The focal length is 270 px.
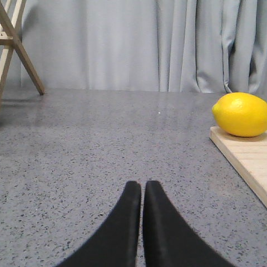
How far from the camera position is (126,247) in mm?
68

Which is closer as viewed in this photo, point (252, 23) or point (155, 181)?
point (155, 181)

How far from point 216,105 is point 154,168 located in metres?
0.140

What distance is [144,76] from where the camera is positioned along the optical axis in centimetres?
75.6

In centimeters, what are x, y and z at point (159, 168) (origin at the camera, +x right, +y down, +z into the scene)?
(3.4, 4.5, 35.6)

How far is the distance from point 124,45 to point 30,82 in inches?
10.83

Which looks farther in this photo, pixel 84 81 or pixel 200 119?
pixel 84 81

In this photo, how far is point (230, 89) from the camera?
780 millimetres

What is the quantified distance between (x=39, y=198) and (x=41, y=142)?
14.8 cm

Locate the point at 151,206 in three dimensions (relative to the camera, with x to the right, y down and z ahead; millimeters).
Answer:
(6, 24, 93)

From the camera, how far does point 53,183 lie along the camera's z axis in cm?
31.9

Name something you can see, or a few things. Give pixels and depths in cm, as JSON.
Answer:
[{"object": "lemon", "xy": [242, 114], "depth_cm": 37.4}]

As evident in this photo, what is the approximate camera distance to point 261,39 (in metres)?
0.721

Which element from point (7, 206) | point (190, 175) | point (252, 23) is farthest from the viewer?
point (252, 23)

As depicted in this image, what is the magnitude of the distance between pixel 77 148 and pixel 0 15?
0.816 feet

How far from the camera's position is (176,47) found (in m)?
0.720

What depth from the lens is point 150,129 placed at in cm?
48.6

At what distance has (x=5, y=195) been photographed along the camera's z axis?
0.972 feet
